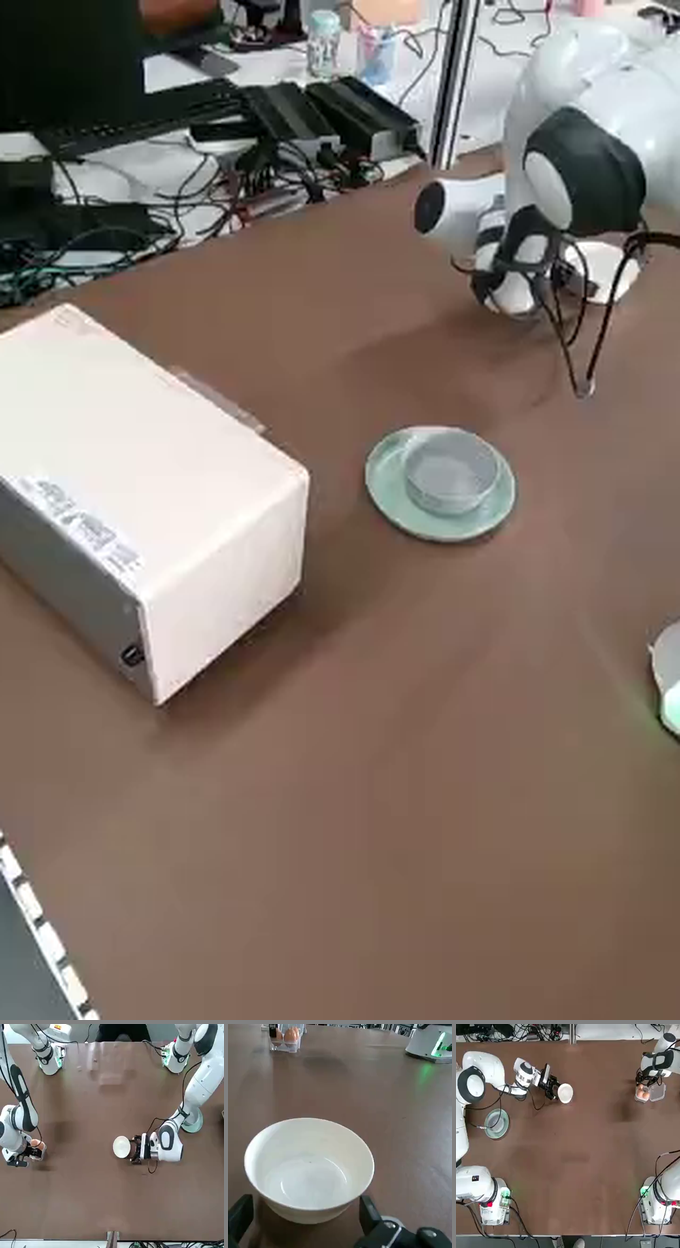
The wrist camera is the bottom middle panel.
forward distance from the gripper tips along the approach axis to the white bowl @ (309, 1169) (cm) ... 6
